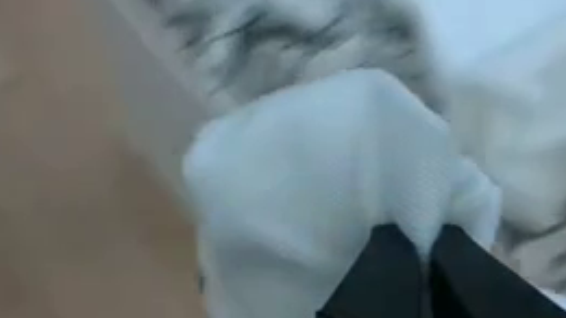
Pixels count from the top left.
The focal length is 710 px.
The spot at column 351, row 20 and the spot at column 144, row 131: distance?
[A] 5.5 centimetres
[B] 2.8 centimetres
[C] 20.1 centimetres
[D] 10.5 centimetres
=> [C] 20.1 centimetres
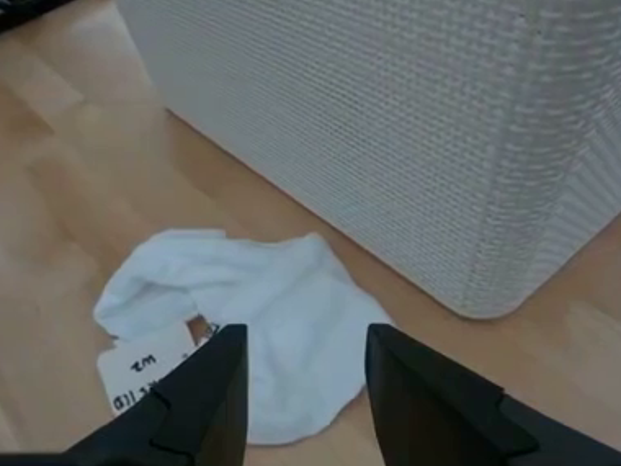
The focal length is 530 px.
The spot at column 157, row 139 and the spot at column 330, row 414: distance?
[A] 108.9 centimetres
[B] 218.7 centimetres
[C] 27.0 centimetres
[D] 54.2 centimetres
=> [C] 27.0 centimetres
